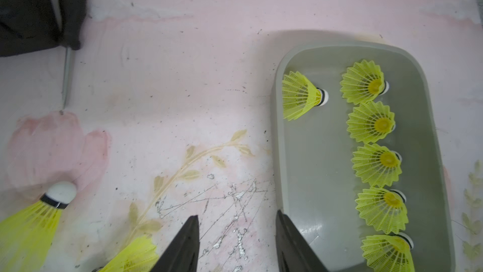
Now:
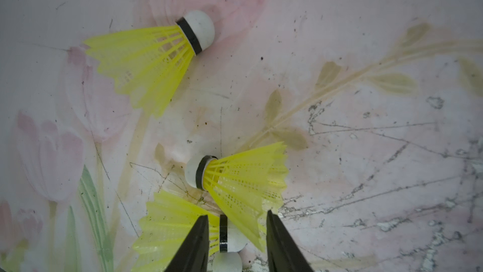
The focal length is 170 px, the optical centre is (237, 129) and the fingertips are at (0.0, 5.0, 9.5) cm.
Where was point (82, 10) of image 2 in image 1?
out of view
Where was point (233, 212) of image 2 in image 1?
out of view
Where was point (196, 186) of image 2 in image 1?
out of view
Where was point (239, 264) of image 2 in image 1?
out of view
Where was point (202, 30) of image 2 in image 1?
[64, 195]
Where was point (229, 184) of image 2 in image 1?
out of view
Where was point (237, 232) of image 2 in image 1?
out of view
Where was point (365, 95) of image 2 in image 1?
[180, 185]
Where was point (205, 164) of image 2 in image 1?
out of view
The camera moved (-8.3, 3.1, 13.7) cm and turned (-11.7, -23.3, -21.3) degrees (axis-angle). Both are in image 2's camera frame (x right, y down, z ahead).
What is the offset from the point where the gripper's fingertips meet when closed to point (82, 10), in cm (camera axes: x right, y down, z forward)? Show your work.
In image 1: out of view, so can't triangulate
Depth by eye ≈ 16.7 cm
Right of the camera ≈ -15.3 cm
Down from the camera ≈ -11.0 cm
Offset = (right, down, depth) − fingertips = (-15.3, -11.0, 16.7) − (0.0, 5.0, 9.5) = (-15.3, -16.0, 7.2) cm
Would closing now pinch that exact spot? no
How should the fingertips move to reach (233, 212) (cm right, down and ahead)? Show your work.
In image 1: out of view, so can't triangulate
Depth by eye ≈ 11.9 cm
Right of the camera ≈ -0.3 cm
Down from the camera ≈ 5.4 cm
Offset = (right, down, depth) − fingertips = (-0.3, 5.4, 11.9) − (0.0, 5.0, 9.5) = (-0.3, 0.4, 2.4) cm
Would closing now pinch that exact spot? no
